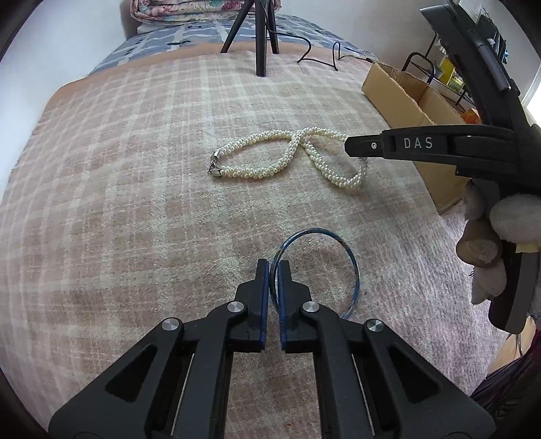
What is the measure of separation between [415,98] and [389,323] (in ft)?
1.379

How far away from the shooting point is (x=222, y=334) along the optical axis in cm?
6.2

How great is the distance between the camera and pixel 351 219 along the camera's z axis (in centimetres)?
16.5

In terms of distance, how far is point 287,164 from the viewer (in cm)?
18.4

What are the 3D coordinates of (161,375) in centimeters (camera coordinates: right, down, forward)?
(-3.2, 4.7, 4.1)

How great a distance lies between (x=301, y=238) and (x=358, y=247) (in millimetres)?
48

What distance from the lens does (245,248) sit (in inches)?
5.63

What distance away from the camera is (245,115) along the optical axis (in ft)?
0.705

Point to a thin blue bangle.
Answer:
(356, 269)

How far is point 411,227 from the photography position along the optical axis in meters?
0.171

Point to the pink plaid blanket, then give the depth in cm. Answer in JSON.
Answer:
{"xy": [135, 202], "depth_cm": 14.6}

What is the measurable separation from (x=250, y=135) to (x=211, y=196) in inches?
3.17

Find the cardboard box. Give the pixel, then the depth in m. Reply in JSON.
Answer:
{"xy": [405, 101], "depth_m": 0.201}

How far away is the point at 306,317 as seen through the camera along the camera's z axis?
7.4 centimetres

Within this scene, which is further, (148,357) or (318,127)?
(318,127)

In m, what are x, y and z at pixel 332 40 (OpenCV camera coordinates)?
(0.254, -0.720, 0.617)

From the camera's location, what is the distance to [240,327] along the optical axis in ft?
0.234

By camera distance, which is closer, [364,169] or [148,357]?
[148,357]

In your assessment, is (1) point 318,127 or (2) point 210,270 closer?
(2) point 210,270

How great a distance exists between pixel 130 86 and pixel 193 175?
0.826 ft

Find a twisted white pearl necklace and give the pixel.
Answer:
(270, 158)
